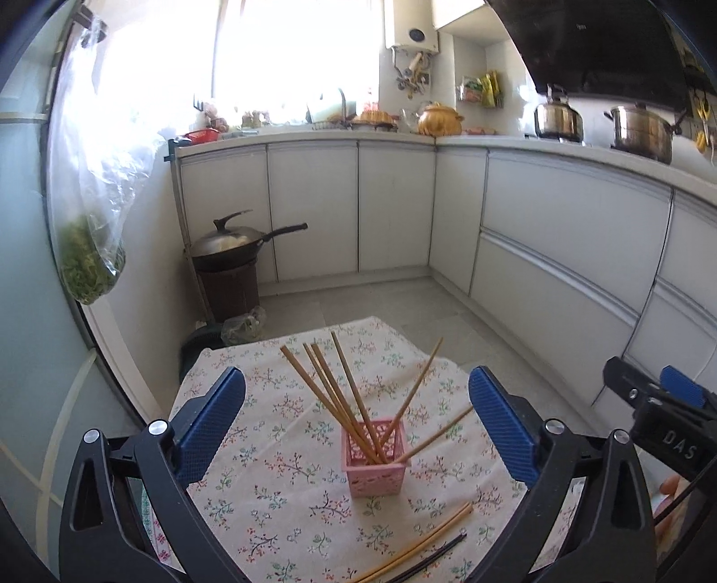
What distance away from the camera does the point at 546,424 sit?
0.06 meters

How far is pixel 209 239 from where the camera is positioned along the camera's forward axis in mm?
901

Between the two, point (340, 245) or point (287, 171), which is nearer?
point (287, 171)

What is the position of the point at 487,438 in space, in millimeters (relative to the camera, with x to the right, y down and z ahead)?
(215, 242, 378)

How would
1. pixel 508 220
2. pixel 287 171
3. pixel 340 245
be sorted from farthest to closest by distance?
pixel 340 245, pixel 287 171, pixel 508 220

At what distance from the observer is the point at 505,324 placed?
0.96m

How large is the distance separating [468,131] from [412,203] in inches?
24.12

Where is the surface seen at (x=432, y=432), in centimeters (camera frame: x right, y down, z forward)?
(12.1, 22.9, 40.1)

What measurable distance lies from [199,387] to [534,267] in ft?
3.27

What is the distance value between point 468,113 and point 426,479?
1825 millimetres

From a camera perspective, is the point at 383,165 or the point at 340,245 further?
the point at 340,245

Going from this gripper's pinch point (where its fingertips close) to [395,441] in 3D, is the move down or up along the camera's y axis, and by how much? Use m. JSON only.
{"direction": "down", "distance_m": 0.163}

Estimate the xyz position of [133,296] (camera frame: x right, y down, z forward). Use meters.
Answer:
(-0.612, 0.009, 0.566)

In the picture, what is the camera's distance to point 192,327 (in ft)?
3.34

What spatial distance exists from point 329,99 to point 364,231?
31.73 inches

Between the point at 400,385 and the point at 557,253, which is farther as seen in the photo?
the point at 557,253

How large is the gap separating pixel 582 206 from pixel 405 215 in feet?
2.92

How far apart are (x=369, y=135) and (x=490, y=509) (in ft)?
4.33

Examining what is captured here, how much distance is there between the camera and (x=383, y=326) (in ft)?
2.21

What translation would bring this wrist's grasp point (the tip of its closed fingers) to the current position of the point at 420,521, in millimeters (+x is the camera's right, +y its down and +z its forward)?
(82, 267, 134)

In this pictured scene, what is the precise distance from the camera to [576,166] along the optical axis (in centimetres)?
53.1

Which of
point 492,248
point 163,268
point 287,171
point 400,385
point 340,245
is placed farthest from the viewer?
point 340,245

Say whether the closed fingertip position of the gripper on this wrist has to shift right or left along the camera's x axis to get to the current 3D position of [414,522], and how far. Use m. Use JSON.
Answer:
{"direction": "right", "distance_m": 0.074}

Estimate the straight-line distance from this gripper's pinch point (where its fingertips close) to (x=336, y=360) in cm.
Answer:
44.3

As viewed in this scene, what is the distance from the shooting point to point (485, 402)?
9.2cm

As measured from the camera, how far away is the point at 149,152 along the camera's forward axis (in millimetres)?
253

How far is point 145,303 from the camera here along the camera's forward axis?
63.7 centimetres
